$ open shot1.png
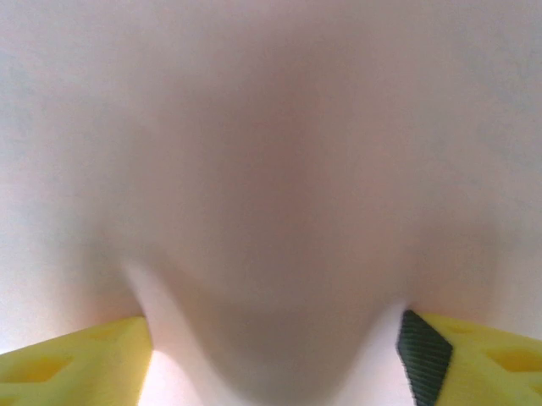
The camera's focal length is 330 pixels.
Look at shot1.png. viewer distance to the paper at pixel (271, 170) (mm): 74
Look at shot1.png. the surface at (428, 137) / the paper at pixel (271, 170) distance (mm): 35
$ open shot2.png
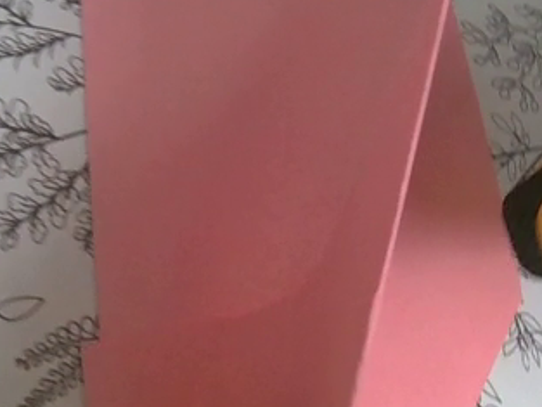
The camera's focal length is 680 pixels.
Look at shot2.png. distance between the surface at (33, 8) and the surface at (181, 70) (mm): 28
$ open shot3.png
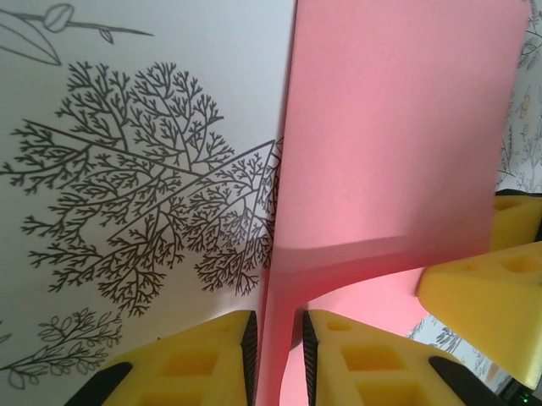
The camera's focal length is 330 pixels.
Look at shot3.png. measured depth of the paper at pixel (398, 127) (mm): 120
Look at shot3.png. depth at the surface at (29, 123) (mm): 61
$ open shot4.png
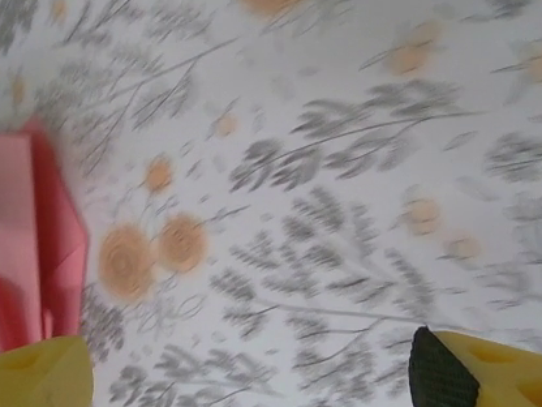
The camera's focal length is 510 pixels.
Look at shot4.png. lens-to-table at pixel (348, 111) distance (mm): 213
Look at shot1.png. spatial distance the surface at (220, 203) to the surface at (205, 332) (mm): 40
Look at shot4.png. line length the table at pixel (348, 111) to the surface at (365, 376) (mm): 109
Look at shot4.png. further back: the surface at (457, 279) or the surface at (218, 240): surface at (218, 240)
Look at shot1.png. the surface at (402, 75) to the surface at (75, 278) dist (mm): 92
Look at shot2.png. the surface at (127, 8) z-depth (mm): 127
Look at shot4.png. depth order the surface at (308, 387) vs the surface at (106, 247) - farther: surface at (106, 247)
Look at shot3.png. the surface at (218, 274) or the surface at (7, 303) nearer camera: surface at (7, 303)
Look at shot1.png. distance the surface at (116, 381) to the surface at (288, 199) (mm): 56
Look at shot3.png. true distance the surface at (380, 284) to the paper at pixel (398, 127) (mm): 61
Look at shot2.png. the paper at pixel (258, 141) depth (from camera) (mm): 125
